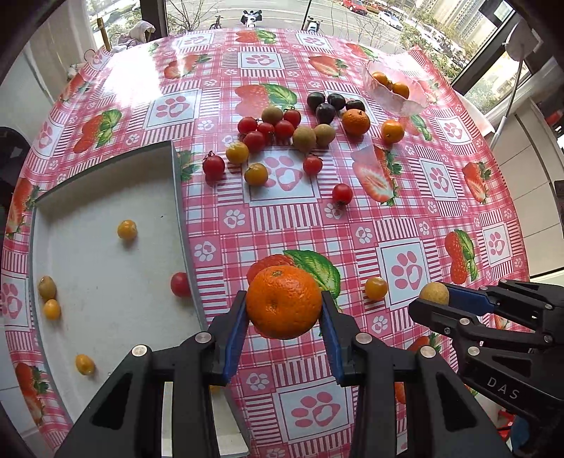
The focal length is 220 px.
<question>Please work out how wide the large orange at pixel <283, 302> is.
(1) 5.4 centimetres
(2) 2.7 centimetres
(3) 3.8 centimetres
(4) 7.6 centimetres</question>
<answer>(3) 3.8 centimetres</answer>
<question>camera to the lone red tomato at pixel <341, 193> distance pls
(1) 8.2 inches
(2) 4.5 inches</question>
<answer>(1) 8.2 inches</answer>
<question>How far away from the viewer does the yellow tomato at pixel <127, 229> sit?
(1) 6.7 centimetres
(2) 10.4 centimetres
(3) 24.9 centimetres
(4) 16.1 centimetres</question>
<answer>(4) 16.1 centimetres</answer>
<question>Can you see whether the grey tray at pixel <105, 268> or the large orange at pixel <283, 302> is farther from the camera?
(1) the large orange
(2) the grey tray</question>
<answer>(2) the grey tray</answer>
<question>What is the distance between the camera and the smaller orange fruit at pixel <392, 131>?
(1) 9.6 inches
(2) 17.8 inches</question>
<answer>(1) 9.6 inches</answer>
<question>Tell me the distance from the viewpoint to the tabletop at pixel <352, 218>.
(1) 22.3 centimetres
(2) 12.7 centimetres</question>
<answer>(1) 22.3 centimetres</answer>
